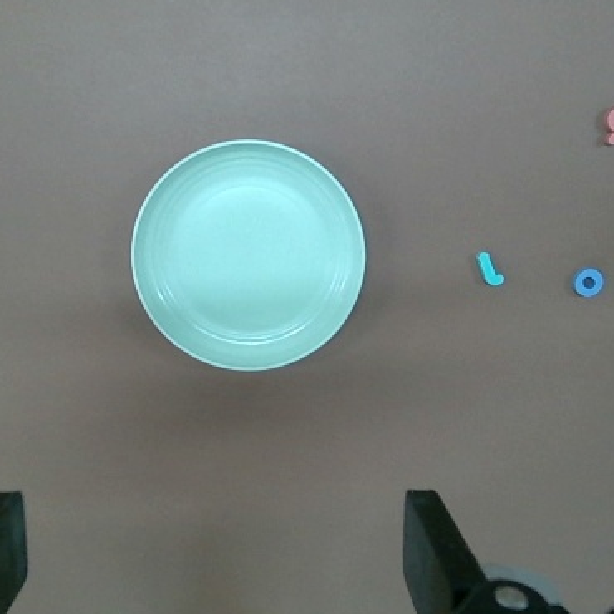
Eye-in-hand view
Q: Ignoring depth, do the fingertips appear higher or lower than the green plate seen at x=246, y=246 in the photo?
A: lower
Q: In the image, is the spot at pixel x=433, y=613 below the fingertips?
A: yes
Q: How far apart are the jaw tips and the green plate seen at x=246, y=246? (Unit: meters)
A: 0.406
